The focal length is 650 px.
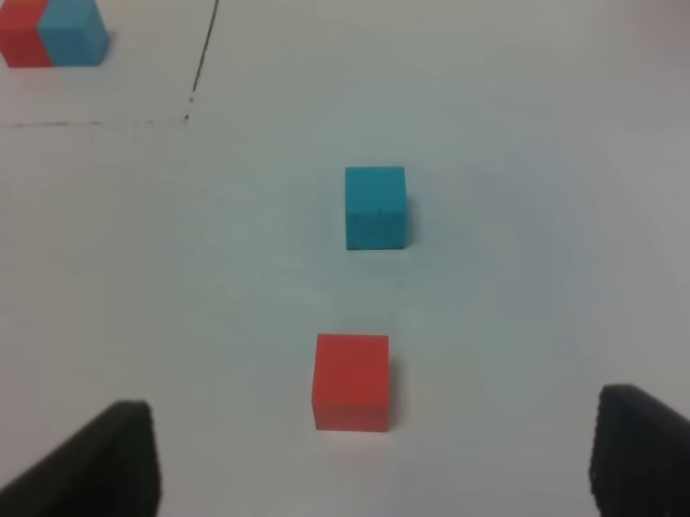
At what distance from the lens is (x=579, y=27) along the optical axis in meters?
0.564

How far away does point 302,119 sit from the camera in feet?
1.638

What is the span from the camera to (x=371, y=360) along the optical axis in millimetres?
331

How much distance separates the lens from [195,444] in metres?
0.340

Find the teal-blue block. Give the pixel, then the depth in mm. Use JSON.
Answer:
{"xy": [374, 206], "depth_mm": 395}

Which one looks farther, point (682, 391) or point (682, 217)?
point (682, 217)

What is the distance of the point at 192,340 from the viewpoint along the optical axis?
37.9 centimetres

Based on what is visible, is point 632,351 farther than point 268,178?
No

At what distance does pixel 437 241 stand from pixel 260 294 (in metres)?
0.119

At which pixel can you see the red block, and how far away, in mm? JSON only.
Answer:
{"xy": [353, 380], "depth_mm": 325}

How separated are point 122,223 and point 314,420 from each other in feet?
0.637

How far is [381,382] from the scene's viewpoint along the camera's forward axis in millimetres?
323

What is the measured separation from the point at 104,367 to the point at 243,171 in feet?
0.556

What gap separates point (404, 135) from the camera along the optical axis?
0.485 meters

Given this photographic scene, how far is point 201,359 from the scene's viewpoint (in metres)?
0.372

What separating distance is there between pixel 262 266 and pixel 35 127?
9.02 inches

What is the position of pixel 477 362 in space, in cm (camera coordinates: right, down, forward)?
(7.6, 5.6, 36.6)

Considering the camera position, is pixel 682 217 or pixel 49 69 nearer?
pixel 682 217

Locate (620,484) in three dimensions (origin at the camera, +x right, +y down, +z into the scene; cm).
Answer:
(4.5, 3.6, 10.7)
